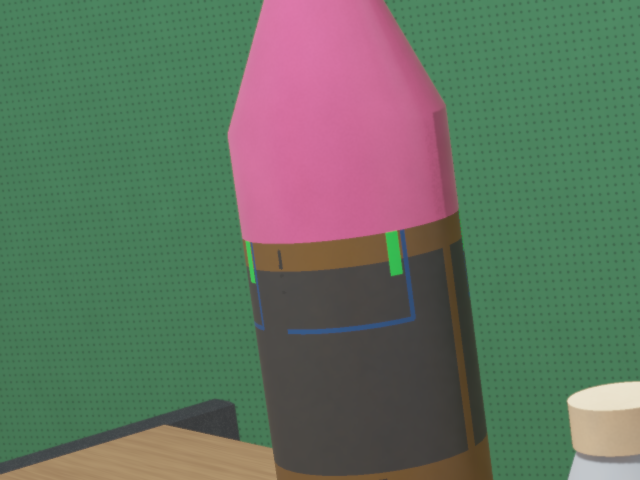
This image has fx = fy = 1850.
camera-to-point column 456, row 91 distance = 9.9 feet
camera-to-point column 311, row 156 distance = 2.0 feet
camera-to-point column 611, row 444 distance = 1.7 feet
